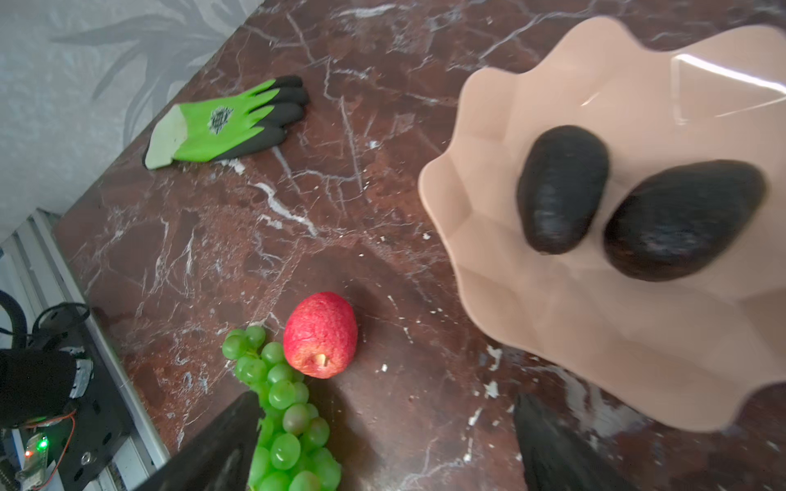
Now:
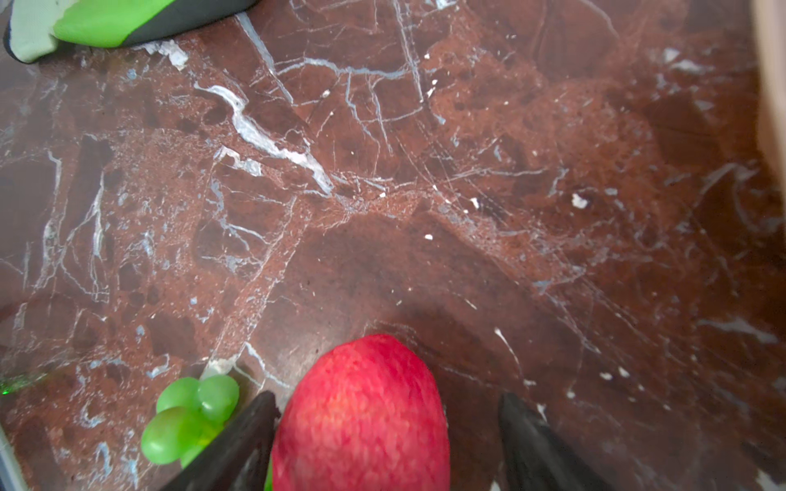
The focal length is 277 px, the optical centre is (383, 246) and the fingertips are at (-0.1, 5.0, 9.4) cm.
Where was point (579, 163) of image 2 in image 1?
[427, 220]
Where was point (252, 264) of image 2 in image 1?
[275, 272]
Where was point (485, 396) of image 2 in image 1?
[382, 326]
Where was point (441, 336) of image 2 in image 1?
[364, 300]
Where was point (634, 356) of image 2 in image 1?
[444, 302]
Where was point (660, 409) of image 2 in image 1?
[453, 324]
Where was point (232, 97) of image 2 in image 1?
[268, 189]
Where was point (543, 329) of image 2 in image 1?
[408, 293]
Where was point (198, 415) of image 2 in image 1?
[246, 341]
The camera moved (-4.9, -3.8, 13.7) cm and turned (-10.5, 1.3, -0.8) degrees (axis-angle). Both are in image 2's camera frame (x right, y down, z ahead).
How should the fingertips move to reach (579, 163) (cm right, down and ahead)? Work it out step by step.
Same point in image 1: (427, 220)
Lens distortion: small
With the camera's turn undone = (427, 220) rotated by (10.5, -1.3, 0.8) degrees = (423, 168)
Shift in x = 423 - 579 = -156 px
Pixels from centre = 423 - 383 = 40 px
Depth = (focal length * move right - pixels from centre * move ahead) / shift = (277 * (-4.9) - 40 * 13.7) / (-156) = (-1357.3 - 548) / (-156) = -1905.3 / (-156) = 12.2 cm
Right of the camera ≈ 8.7 cm
Down from the camera ≈ -3.4 cm
Offset = (right, down, depth) - fingertips = (8.7, -3.4, 12.2) - (-0.1, 5.0, 9.4) = (8.8, -8.4, 2.8) cm
Would closing now pinch that exact spot? no
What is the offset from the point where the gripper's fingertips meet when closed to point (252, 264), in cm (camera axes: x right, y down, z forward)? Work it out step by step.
Same point in image 1: (275, 272)
Lens distortion: small
With the camera's turn undone = (275, 272) rotated by (10.5, -1.3, 0.8) degrees = (268, 220)
Shift in y = 220 - 264 = -44 px
Pixels from centre = 220 - 246 = -26 px
Depth = (focal length * move down - pixels from centre * move ahead) / shift = (277 * (-3.8) - (-26) * 13.7) / (-44) = (-1052.6 - (-356.2)) / (-44) = -696.4 / (-44) = 15.8 cm
Right of the camera = (x - centre x) * depth / focal length = (252 - 383) * 15.8 / 277 = -7.5 cm
Down from the camera = (y - centre y) * depth / focal length = (264 - 246) * 15.8 / 277 = 1.0 cm
Offset = (right, down, depth) - fingertips = (-7.5, 1.0, 15.8) - (-0.1, 5.0, 9.4) = (-7.4, -4.0, 6.4) cm
Would closing now pinch that exact spot? no
